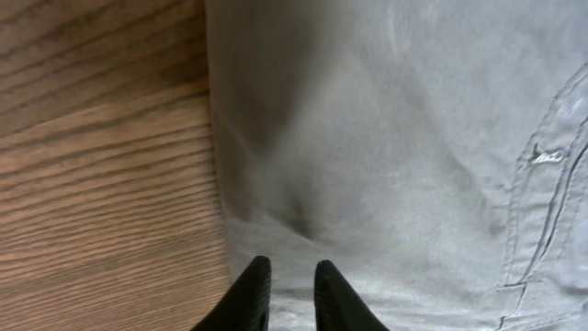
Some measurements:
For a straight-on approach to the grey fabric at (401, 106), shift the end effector 5 cm to the right and 4 cm up.
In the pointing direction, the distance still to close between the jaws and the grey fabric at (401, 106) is 6 cm.
